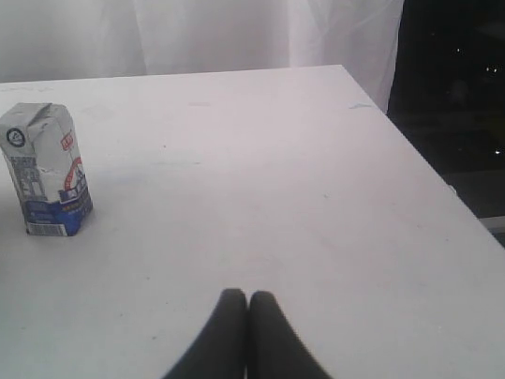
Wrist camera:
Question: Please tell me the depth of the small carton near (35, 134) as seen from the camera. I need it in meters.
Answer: From where the picture was taken, the small carton near (35, 134) is about 0.344 m away.

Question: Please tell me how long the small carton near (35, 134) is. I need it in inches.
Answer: The length of the small carton near (35, 134) is about 4.4 in.

